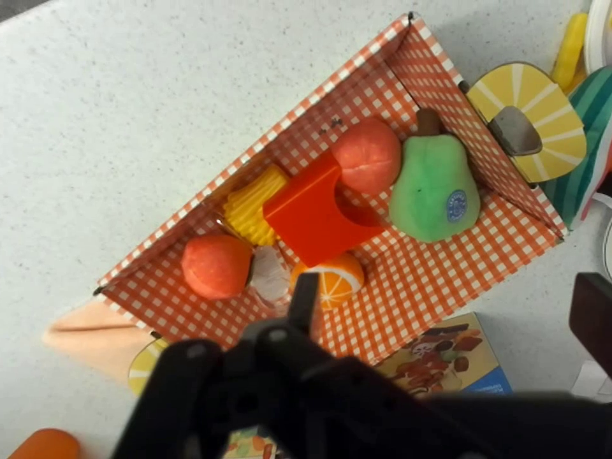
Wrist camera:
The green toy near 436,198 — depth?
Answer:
I'd say 32.6 centimeters.
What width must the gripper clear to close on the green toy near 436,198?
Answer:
Something like 5.7 centimeters.
